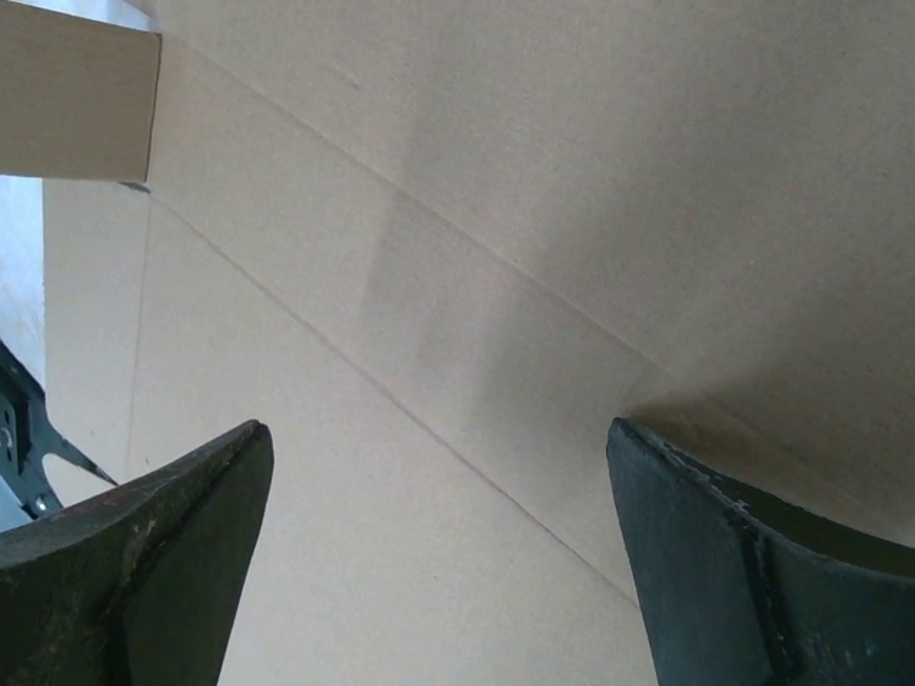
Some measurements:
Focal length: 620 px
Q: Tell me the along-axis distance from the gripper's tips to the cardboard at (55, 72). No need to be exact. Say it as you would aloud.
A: eleven centimetres
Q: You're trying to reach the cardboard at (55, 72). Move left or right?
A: left
